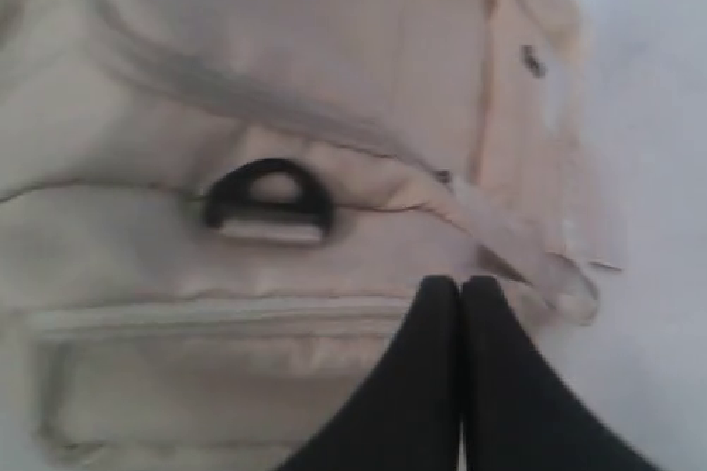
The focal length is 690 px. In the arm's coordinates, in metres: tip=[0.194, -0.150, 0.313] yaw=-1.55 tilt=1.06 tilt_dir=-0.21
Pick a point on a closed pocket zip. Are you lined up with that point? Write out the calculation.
Closed pocket zip: pixel (213, 322)
Spot straight below the gripper: below the image
Gap right in the image ≈ -0.032 m
Gap up in the image ≈ 0.055 m
Image right, in the arm's axes = (cos(yaw), sin(yaw)) = (cos(-1.55), sin(-1.55)) = (0.021, -1.000)
Image up, in the arm's axes = (-sin(yaw), cos(yaw)) = (1.000, 0.021)
Move = gap right × image right + gap up × image up = -0.032 × (0.021, -1.000) + 0.055 × (1.000, 0.021) = (0.054, 0.033) m
Target = tip + move = (0.194, -0.150) + (0.054, 0.033) = (0.248, -0.117) m
Length of the move = √(0.054² + 0.033²) = 0.063 m
Lined up (within 0.02 m)? 0.063 ≥ 0.02, so no
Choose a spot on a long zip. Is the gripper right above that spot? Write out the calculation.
Long zip: pixel (284, 110)
Spot straight below the gripper: below the image
Gap right in the image ≈ -0.024 m
Gap up in the image ≈ 0.133 m
Image right, in the arm's axes = (cos(yaw), sin(yaw)) = (cos(-1.55), sin(-1.55)) = (0.021, -1.000)
Image up, in the arm's axes = (-sin(yaw), cos(yaw)) = (1.000, 0.021)
Move = gap right × image right + gap up × image up = -0.024 × (0.021, -1.000) + 0.133 × (1.000, 0.021) = (0.132, 0.027) m
Target = tip + move = (0.194, -0.150) + (0.132, 0.027) = (0.326, -0.123) m
Length of the move = √(0.132² + 0.027²) = 0.135 m
Lined up (within 0.02 m)? 0.135 ≥ 0.02, so no
